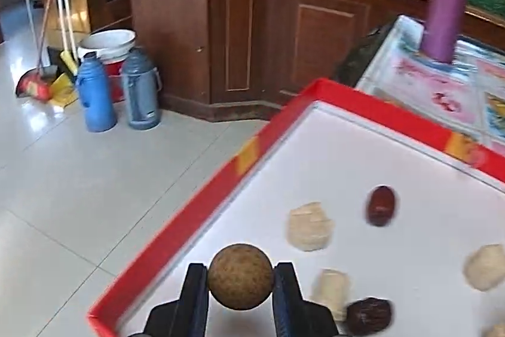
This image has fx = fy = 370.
Which direction should a lid resting on the round tan fruit at (240, 285) be shifted in the image to cover the darker date instead, left or right? Answer in JSON. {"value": "right"}
A vertical partition drawn in the image halfway between the round tan fruit at (240, 285) and the darker date splits the picture in two. Which part holds the round tan fruit at (240, 285): right or left? Answer in JSON. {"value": "left"}
